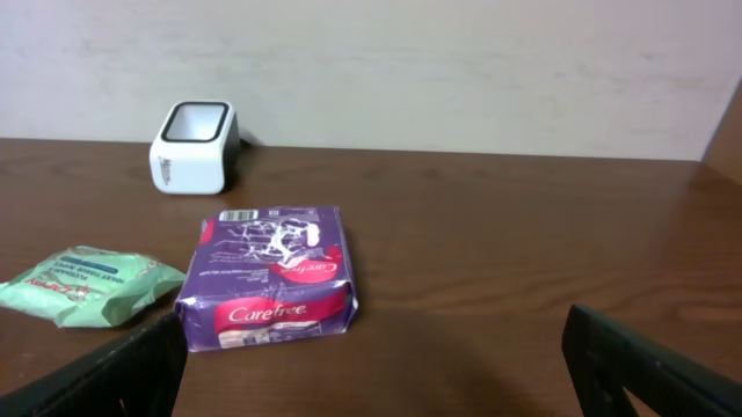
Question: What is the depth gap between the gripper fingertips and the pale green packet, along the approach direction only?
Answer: 0.164 m

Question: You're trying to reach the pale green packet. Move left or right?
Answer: Left

